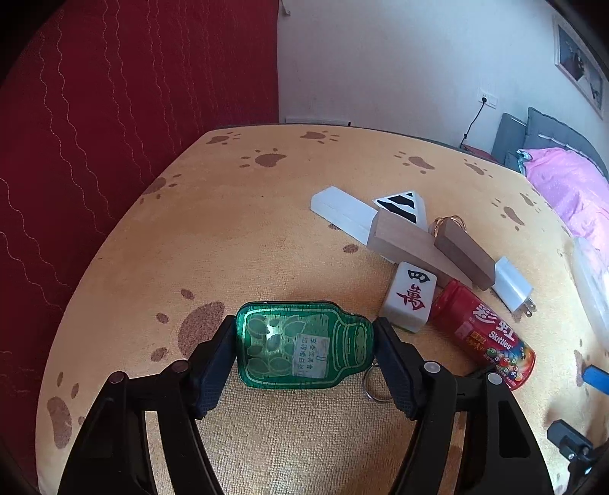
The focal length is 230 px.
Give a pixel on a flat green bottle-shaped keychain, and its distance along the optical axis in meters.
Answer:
(304, 344), 0.100 meters

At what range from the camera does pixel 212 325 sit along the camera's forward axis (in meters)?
0.134

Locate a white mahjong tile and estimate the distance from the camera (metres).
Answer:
(409, 300), 0.128 metres

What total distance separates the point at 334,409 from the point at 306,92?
4.975 ft

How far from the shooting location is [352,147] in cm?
31.8

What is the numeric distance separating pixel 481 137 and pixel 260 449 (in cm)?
189.1

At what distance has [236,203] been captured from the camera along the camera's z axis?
0.219m

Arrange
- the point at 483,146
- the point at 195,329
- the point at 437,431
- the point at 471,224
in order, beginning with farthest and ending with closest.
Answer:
the point at 483,146
the point at 471,224
the point at 195,329
the point at 437,431

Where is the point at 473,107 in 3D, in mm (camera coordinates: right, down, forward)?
(1122, -1003, 1009)

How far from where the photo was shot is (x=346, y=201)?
0.198 m

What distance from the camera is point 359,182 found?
0.813ft

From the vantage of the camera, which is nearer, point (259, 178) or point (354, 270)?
point (354, 270)

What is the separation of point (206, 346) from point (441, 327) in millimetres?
134

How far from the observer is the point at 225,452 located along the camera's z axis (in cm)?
8.4

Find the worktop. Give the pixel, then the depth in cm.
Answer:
[266, 228], 19.4 cm

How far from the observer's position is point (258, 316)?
0.106 metres

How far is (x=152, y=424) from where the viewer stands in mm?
87

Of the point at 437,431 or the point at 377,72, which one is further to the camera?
the point at 377,72

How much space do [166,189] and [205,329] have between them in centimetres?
20.3

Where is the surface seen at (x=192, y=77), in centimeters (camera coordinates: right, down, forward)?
(-21.5, -34.7, 31.0)
